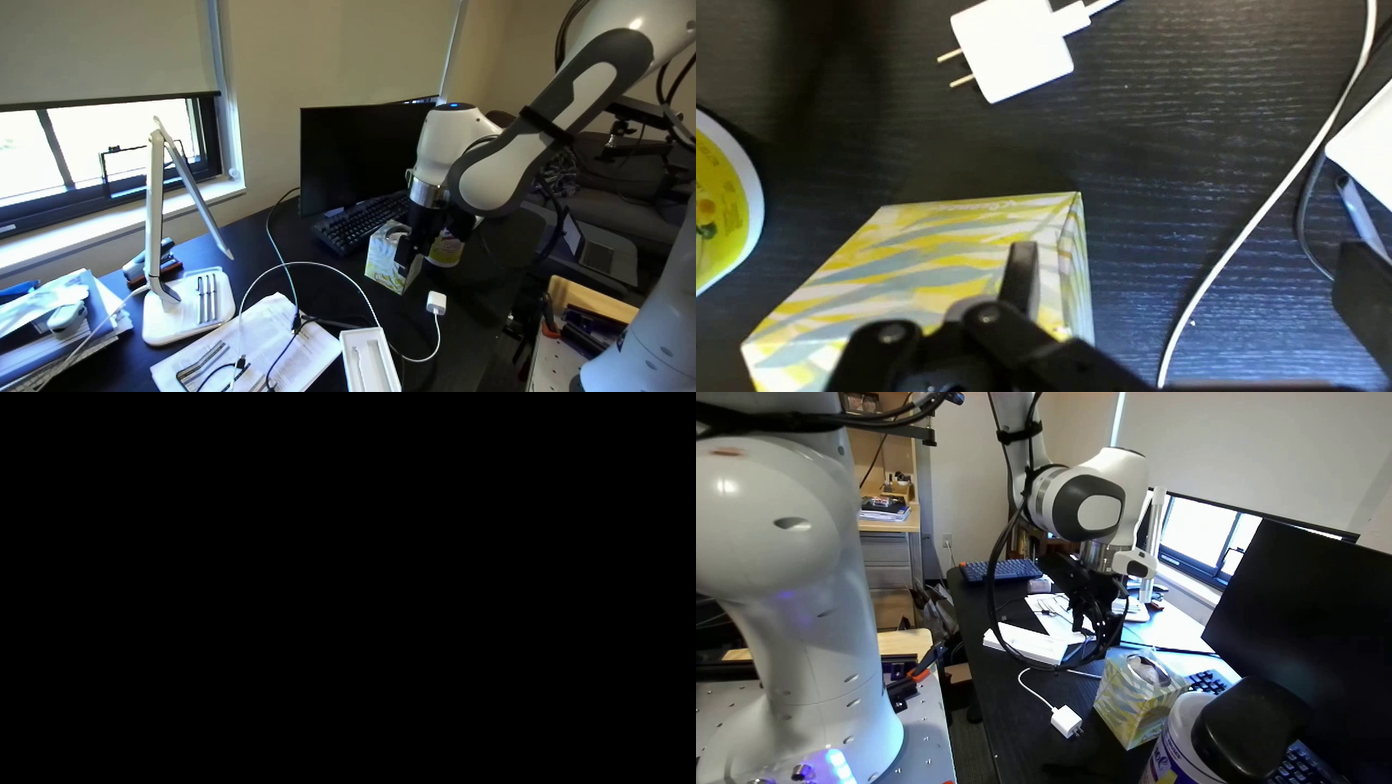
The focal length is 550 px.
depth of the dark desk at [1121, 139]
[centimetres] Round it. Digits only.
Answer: 28
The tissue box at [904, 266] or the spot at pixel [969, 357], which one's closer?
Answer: spot at pixel [969, 357]
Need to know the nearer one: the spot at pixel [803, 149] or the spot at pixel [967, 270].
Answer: spot at pixel [967, 270]
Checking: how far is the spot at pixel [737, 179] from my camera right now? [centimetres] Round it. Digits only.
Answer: 28
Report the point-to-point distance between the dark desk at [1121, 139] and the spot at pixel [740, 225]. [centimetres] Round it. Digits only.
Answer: 19
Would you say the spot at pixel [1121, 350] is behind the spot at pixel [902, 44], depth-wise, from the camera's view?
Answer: yes
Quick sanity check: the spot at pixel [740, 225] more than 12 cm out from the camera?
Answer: yes
